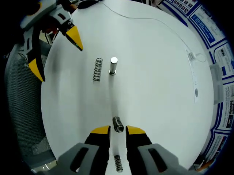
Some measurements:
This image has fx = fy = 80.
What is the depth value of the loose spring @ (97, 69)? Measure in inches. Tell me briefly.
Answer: From the lens, the loose spring @ (97, 69) is about 6.5 in away.
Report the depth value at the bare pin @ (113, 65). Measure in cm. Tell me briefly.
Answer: In this image, the depth of the bare pin @ (113, 65) is roughly 12.6 cm.
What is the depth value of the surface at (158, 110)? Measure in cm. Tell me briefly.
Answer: The surface at (158, 110) is at a depth of 17.7 cm.
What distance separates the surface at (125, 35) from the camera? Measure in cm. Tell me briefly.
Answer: In this image, the depth of the surface at (125, 35) is roughly 19.1 cm.
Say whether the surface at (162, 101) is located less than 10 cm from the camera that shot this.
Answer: no
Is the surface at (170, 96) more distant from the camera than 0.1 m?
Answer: yes
